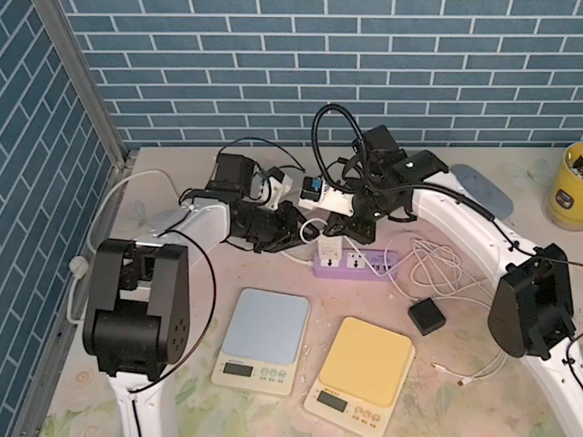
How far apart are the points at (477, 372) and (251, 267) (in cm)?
46.3
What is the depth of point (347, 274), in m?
1.009
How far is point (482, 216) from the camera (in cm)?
68.8
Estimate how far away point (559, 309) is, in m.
0.668
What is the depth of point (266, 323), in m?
0.937
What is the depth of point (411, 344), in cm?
91.2
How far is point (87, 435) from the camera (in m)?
0.841
